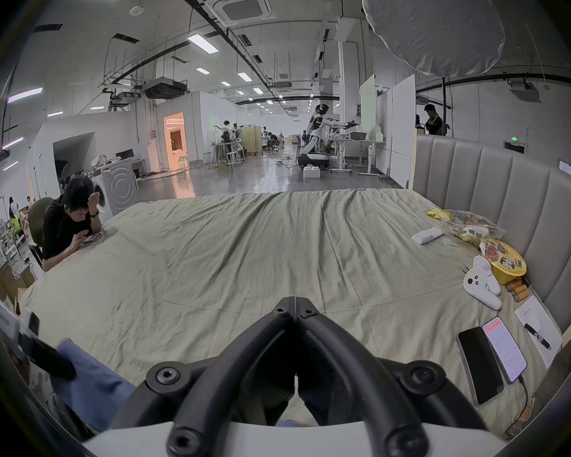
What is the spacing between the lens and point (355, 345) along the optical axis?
0.199 feet

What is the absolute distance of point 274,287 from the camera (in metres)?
0.397

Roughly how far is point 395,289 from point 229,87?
27.686 feet

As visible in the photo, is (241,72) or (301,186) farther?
(241,72)

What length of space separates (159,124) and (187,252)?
8.139 m

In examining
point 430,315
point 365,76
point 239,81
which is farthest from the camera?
point 239,81

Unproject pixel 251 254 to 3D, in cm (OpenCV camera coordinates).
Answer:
(-9.5, 7.2, 51.1)

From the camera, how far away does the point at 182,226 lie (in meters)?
0.691

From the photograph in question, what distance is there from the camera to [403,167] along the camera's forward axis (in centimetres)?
236.9

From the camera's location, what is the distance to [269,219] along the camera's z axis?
0.702m

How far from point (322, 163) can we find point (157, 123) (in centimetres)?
685.9

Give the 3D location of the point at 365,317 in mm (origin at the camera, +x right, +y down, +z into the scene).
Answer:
(149, 171, 304)

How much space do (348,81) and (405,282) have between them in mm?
6155

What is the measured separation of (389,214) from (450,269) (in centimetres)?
36.0

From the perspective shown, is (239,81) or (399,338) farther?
(239,81)

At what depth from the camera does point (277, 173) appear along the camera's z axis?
4.082 metres

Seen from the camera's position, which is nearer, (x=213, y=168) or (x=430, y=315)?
(x=430, y=315)

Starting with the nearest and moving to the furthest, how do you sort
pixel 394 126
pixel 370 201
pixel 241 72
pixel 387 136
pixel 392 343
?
pixel 392 343
pixel 370 201
pixel 394 126
pixel 387 136
pixel 241 72

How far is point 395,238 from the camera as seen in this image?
520mm

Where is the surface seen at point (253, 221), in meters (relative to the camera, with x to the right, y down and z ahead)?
(-0.124, -0.025, 0.698)

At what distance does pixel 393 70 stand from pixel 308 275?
303.15 inches

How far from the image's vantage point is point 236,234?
609 millimetres

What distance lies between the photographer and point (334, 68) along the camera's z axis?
4.815 meters
